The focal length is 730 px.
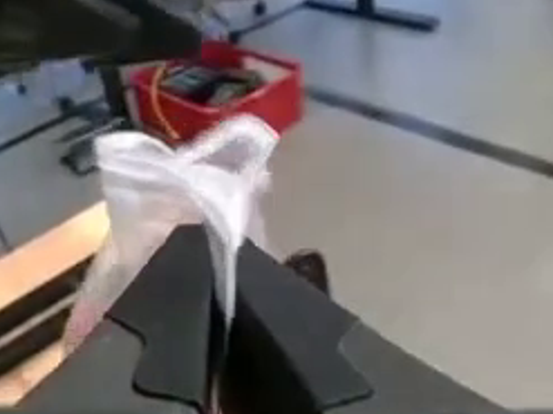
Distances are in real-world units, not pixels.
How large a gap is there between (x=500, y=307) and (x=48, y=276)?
4.592ft

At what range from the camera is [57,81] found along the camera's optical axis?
3364 mm

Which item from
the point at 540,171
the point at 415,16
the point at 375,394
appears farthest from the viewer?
the point at 415,16

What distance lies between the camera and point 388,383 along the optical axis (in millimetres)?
66

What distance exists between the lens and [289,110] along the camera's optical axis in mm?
2812

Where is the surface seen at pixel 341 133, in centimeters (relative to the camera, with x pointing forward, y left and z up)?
(279.3, -23.0, 28.2)

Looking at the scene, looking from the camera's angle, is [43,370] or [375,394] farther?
[43,370]

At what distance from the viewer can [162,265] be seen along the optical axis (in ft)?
0.296

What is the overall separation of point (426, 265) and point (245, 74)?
1.123m

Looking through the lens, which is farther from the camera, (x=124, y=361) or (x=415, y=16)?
(x=415, y=16)

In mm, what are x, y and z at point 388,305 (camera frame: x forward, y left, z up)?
(2007, -278, -251)

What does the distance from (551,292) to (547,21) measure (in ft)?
5.805

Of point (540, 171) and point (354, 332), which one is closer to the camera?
point (354, 332)

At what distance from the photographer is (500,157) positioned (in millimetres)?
2525

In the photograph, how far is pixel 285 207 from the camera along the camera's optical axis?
243.0cm

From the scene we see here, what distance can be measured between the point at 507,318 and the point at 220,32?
234.7 cm

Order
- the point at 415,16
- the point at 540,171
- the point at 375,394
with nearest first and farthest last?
the point at 375,394, the point at 540,171, the point at 415,16

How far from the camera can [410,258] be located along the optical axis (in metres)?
2.154

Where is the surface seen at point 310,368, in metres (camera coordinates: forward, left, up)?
(0.068, -0.003, -0.014)

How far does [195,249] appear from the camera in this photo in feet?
0.320

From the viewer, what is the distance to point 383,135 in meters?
2.738

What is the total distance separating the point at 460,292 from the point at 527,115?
98.2cm

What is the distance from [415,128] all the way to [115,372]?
2740 mm
